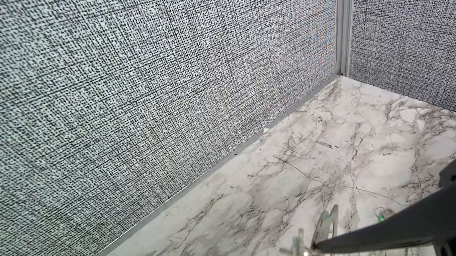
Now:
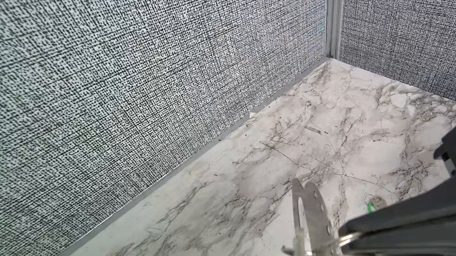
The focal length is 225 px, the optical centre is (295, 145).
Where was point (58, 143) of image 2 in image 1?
[94, 157]
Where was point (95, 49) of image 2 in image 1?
[130, 74]
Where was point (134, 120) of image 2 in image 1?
[160, 136]
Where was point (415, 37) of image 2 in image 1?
[422, 54]
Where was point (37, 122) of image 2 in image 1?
[79, 138]
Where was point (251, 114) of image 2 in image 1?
[264, 129]
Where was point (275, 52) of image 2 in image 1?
[288, 71]
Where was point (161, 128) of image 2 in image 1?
[183, 143]
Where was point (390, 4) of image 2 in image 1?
[397, 24]
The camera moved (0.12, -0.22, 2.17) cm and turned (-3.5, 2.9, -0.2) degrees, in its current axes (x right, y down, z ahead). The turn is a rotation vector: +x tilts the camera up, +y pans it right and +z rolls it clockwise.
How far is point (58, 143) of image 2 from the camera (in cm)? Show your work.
Same point in image 1: (94, 157)
Lens distortion: small
Corrected for the turn = (94, 157) rotated by (3.5, -2.9, 0.2) degrees = (73, 143)
Parallax in x = 73 − 58 = 15 px
Pixels from centre = 73 − 295 = -222 px
Depth = (focal length × move right − pixels from centre × move ahead) / parallax = (225 × 0.12 − (-222) × 2.17) / 15 = (27 − (-481.74)) / 15 = 508.74 / 15 = 33.9 cm
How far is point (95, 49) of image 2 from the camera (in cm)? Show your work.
Same point in image 1: (130, 74)
Lens distortion: small, but non-square pixels can throw off triangulation
Depth by eye ≈ 31.9 cm
